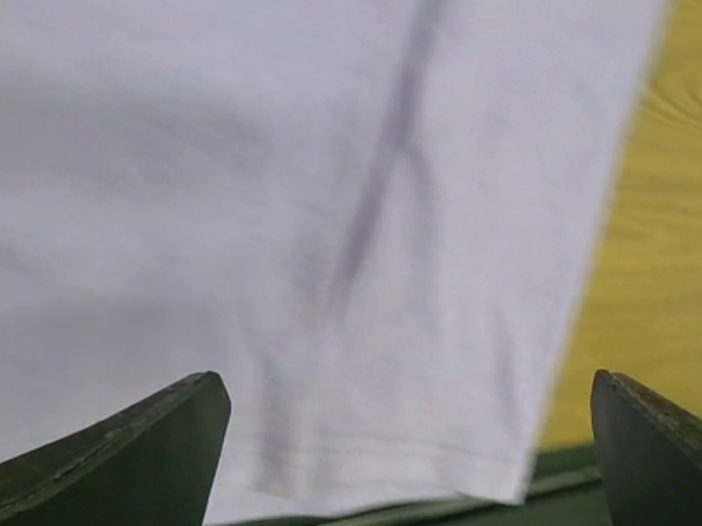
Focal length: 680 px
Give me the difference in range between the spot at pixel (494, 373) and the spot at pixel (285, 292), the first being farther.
6 centimeters
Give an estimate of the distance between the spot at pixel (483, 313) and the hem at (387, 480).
9 centimeters
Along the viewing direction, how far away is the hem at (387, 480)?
29 centimeters
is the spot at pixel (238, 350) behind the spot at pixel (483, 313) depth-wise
no
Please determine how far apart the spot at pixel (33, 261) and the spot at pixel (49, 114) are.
4 centimeters
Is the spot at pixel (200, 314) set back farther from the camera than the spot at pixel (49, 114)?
yes
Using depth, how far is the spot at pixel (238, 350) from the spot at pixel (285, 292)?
3 centimeters
